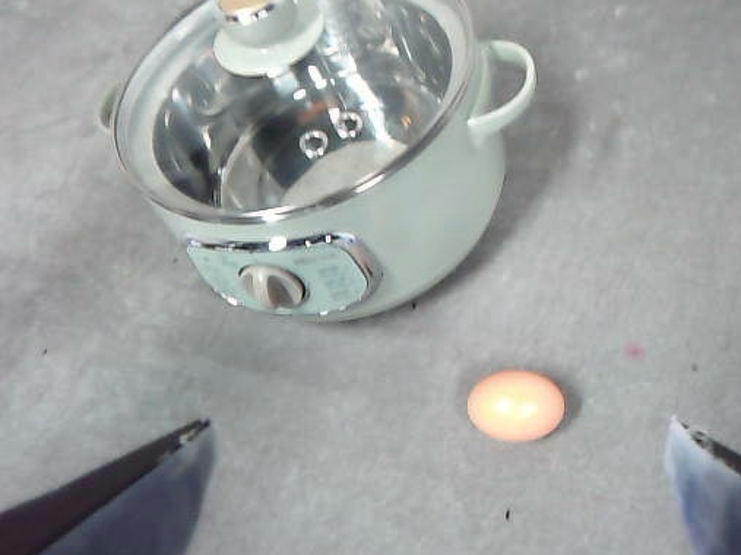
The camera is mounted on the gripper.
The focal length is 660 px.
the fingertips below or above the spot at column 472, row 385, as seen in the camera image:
below
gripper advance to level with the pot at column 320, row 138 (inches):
16.3
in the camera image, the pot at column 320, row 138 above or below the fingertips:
above
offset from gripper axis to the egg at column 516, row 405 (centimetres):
3.5 to the right / 11.9 down
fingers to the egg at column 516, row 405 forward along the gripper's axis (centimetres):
23.5
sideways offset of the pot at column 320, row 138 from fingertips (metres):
0.103 to the left
